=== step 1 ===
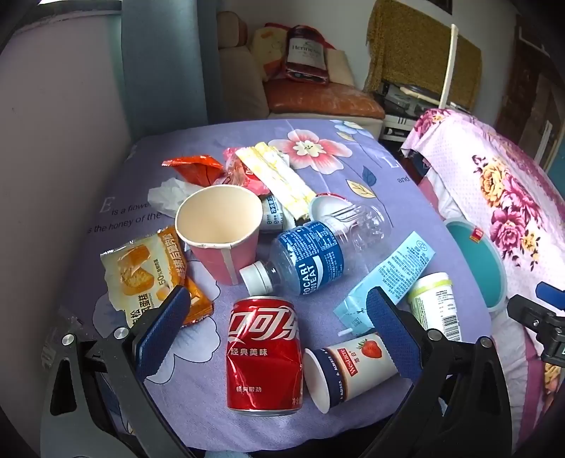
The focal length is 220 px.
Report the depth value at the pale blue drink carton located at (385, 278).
0.179 metres
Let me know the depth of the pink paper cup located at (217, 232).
0.213 metres
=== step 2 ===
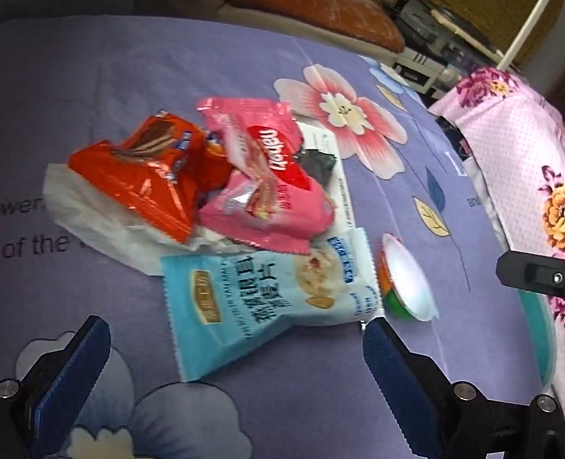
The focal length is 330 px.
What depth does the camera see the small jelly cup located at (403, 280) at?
0.225 metres
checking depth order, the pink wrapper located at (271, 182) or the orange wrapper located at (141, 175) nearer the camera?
the orange wrapper
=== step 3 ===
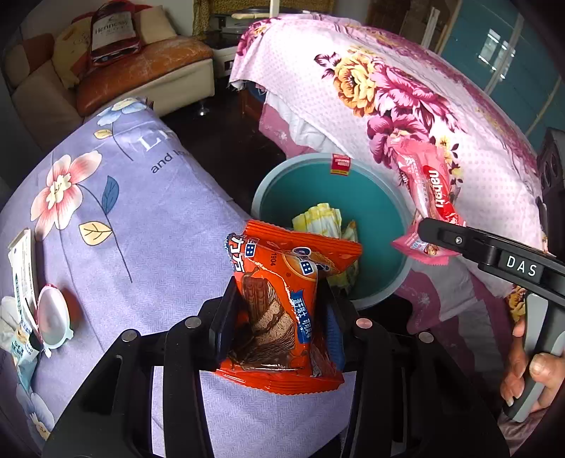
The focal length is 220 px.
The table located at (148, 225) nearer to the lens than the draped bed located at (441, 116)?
yes
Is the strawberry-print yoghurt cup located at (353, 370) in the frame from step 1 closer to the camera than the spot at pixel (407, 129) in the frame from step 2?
yes
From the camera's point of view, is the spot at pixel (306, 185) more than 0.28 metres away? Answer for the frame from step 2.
no
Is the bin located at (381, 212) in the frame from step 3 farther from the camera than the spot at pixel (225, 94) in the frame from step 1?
no
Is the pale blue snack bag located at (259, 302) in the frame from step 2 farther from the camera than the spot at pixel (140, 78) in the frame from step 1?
no
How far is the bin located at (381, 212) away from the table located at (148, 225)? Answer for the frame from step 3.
0.339 metres
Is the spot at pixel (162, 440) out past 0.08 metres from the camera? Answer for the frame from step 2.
yes
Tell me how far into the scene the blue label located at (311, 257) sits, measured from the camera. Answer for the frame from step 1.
0.179 metres
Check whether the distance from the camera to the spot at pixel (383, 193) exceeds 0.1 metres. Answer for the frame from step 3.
yes
